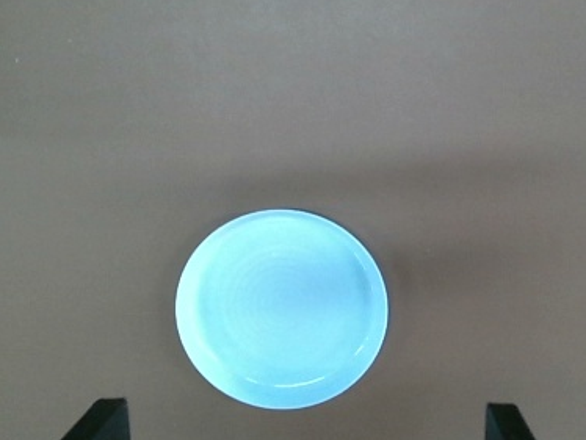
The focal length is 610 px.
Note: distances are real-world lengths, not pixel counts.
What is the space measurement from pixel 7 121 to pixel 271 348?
0.30 m

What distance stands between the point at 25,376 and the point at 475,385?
0.42 meters

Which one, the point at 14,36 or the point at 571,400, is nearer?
the point at 14,36

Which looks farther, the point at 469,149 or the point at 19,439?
the point at 19,439

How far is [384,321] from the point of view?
1.771 feet

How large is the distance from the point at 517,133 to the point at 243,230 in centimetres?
25.2

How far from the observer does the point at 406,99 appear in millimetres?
505

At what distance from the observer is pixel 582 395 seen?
55.2 centimetres

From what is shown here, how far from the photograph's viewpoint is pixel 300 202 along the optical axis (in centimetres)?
53.2

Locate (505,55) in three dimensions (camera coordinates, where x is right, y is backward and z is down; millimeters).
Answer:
(178, -490, -139)

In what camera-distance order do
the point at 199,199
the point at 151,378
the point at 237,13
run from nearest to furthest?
the point at 237,13
the point at 199,199
the point at 151,378

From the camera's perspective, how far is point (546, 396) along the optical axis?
0.56 meters

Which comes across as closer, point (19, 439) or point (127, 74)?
point (127, 74)

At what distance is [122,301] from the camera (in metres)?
0.56

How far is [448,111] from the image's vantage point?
1.655 feet

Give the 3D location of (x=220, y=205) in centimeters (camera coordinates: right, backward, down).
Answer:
(-6.2, -53.8, -1.3)

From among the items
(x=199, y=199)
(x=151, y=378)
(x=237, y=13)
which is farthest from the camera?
(x=151, y=378)

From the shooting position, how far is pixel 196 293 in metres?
0.55

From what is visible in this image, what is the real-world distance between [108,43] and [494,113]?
32.9 cm

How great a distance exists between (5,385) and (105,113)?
0.27 m

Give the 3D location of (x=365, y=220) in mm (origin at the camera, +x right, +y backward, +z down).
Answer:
(65, -531, 0)

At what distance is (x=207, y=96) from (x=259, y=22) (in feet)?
0.25

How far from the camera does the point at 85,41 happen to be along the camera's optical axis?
51.5 cm
